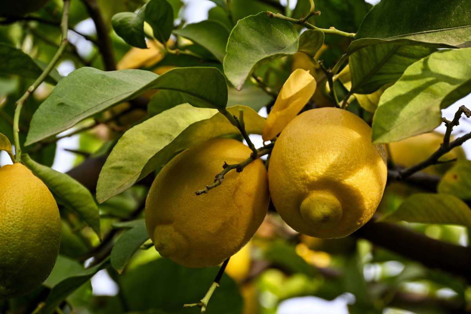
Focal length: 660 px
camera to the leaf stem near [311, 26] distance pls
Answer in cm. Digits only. 39
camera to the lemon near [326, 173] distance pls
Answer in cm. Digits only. 36
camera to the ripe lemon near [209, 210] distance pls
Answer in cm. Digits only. 38
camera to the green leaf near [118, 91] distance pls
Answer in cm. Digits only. 34
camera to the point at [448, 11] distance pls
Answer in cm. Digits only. 37
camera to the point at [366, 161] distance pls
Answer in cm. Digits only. 37
